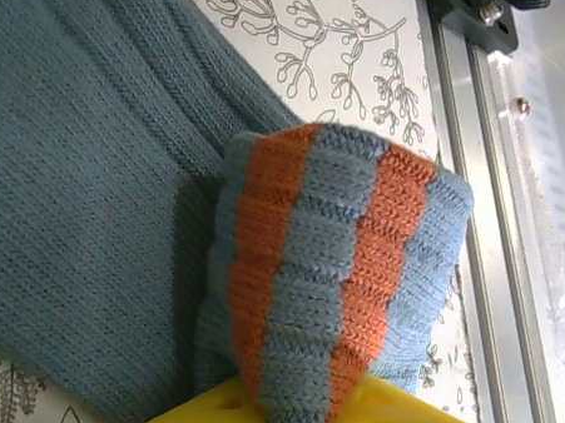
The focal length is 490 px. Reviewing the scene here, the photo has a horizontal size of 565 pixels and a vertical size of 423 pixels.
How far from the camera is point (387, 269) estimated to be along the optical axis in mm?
79

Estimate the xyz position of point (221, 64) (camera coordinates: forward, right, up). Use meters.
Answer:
(0.118, -0.015, 0.035)

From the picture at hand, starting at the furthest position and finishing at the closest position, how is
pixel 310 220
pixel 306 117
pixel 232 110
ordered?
pixel 306 117
pixel 232 110
pixel 310 220

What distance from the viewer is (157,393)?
93mm

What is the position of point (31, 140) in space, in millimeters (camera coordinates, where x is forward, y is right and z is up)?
(88, -45, 13)

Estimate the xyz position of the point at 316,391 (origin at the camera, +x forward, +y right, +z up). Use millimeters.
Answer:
(70, 5, -26)

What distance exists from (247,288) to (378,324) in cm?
2.2

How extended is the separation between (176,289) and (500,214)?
0.551 ft

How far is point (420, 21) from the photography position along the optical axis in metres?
0.213

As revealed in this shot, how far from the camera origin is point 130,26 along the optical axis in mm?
105

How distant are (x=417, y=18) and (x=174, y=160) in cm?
15.2

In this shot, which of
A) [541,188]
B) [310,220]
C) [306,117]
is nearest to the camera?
[310,220]

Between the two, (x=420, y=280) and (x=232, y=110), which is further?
(x=232, y=110)

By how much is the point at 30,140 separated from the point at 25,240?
1.8 centimetres

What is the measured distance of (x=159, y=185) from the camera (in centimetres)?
10.3

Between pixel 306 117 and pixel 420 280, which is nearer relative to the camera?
pixel 420 280

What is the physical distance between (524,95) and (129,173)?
0.799ft

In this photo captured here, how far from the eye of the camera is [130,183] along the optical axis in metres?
0.099

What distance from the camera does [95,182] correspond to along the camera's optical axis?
0.094 m

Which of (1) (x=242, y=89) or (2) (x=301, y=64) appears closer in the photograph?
(1) (x=242, y=89)

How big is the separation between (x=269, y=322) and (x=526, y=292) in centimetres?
17.9

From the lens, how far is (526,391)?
0.193 metres

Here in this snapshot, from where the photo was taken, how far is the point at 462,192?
8.7 centimetres
